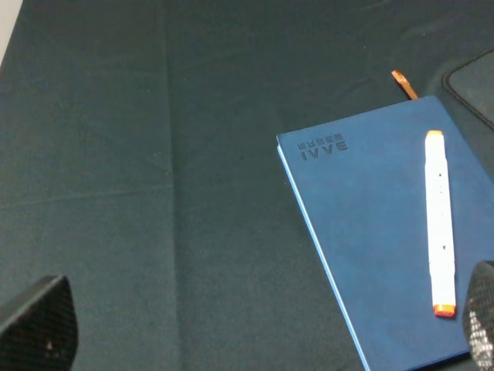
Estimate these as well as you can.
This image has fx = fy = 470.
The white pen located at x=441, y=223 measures 1.9 cm across.
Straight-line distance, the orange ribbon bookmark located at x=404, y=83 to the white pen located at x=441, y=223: 16.9 cm.
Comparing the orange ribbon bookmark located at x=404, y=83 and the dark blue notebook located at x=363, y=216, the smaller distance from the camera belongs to the dark blue notebook.
